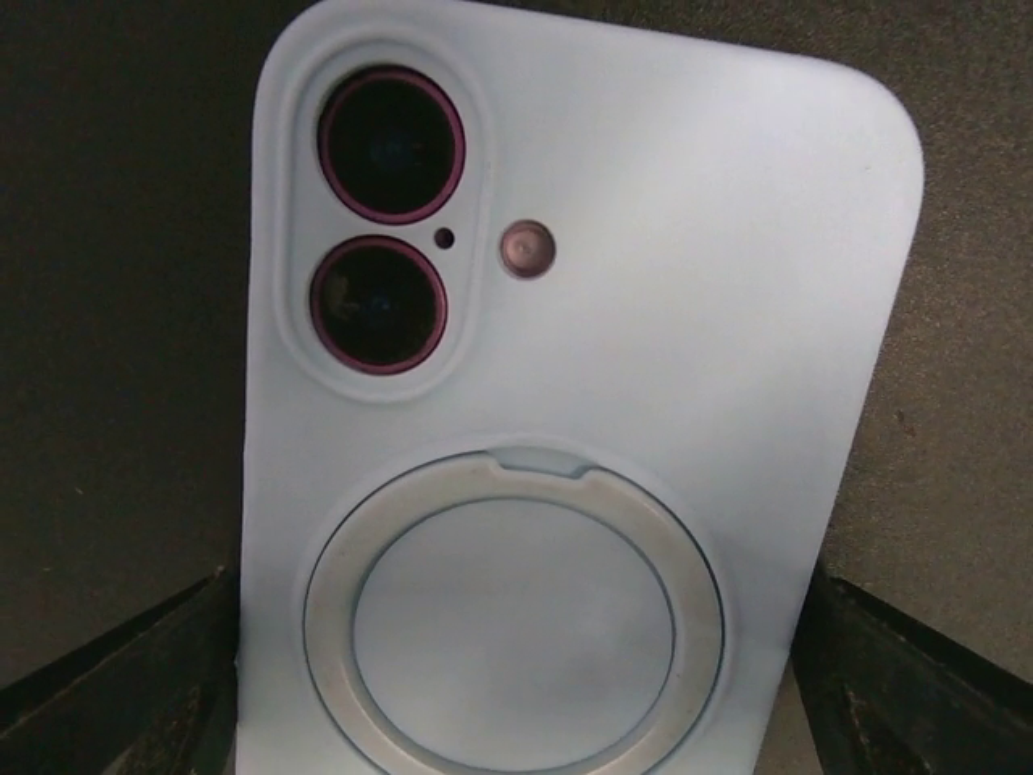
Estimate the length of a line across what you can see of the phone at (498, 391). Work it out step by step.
Real size ≈ 8.0 cm
Edges: (248, 384), (863, 402)
Size in the image = sqrt((863 - 248)^2 + (402 - 384)^2) = 615 px
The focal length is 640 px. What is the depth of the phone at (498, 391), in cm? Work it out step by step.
Distance = focal length * real size / size in the image = 640 * 8.0 / 615 = 8.3 cm
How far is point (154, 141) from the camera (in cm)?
8.0
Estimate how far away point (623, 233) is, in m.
0.076
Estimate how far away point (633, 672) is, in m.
0.093
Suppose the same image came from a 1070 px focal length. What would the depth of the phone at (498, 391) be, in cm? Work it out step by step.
Distance = focal length * real size / size in the image = 1070 * 8.0 / 615 = 13.9 cm
